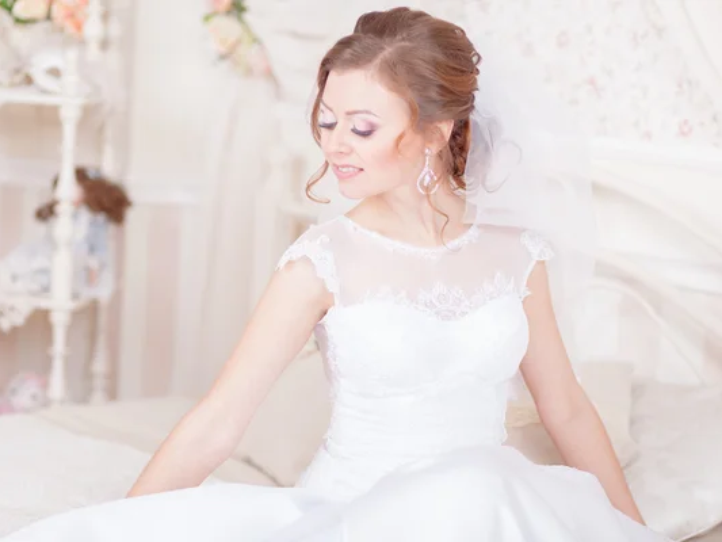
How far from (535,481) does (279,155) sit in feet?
6.61

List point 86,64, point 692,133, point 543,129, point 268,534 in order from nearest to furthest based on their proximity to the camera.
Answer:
point 268,534 → point 543,129 → point 692,133 → point 86,64

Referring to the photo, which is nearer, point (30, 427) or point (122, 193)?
point (30, 427)

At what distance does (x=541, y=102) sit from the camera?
76.5 inches

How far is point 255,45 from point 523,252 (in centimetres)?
183

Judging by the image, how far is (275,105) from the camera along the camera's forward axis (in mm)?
3499

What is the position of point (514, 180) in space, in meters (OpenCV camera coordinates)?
(0.25, -0.14, 1.94)

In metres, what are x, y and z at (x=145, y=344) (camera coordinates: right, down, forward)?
(-0.71, 0.24, 3.95)

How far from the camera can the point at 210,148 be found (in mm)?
3765

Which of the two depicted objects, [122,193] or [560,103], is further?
[122,193]

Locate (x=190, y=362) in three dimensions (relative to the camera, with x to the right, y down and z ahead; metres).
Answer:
(-0.56, 0.30, 3.93)

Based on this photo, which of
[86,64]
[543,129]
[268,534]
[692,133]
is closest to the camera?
[268,534]

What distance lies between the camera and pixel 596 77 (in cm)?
269

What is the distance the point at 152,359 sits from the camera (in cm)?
397

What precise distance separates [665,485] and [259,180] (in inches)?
74.7

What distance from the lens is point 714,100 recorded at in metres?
2.43

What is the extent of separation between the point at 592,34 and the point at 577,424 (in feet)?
3.72

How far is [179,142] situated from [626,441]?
2131 mm

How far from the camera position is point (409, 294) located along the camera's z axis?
180 centimetres

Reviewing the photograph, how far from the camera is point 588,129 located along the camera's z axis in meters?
2.70

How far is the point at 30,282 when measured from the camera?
11.5 feet

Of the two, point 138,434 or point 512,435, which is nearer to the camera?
point 512,435

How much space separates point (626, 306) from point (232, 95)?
1.59m
